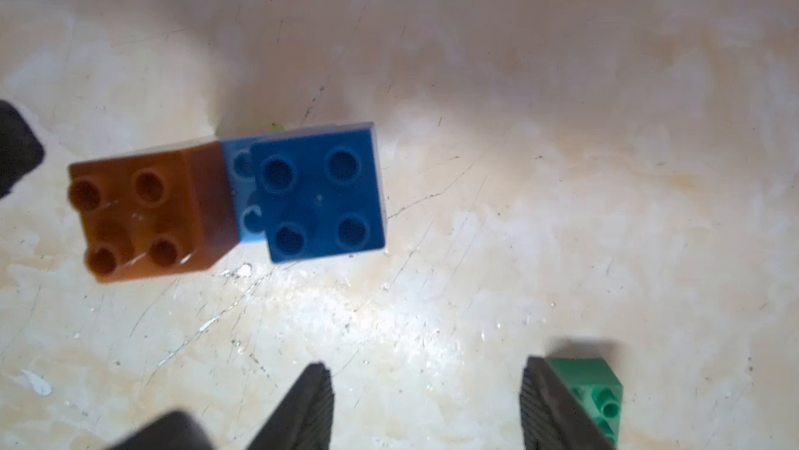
Comparing how far the orange brick at (153, 205) and the lime green square brick at (588, 376) are from the camera, the farther is the lime green square brick.
The dark blue square at (318, 165) has a width of 3.1 cm.
The dark blue square at (318, 165) appears at a camera distance of 10.0 cm.
